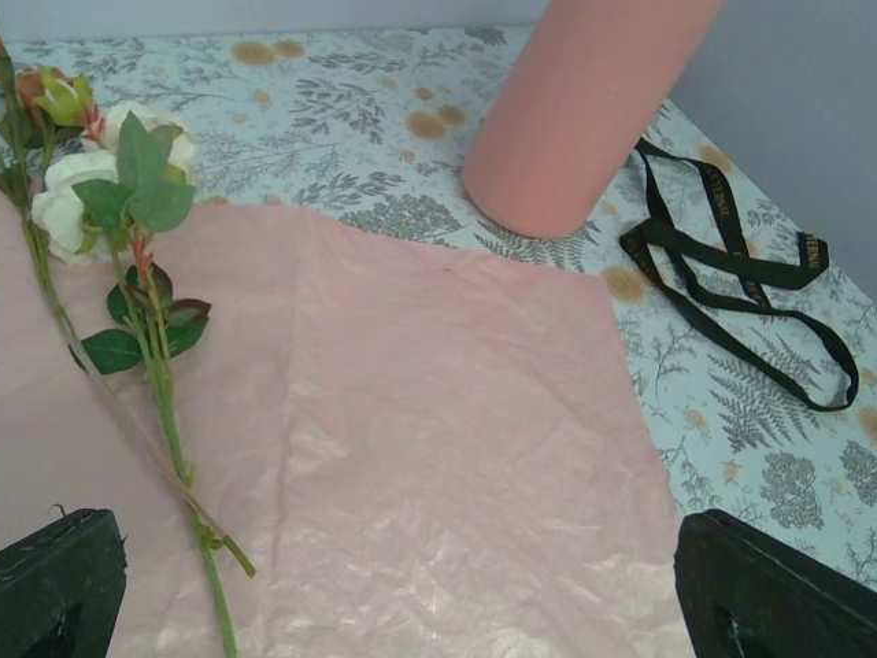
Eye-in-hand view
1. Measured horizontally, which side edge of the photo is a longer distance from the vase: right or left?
left
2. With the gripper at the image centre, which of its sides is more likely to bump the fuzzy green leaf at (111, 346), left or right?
left
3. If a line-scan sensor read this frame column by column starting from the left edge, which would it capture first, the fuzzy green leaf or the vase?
the fuzzy green leaf
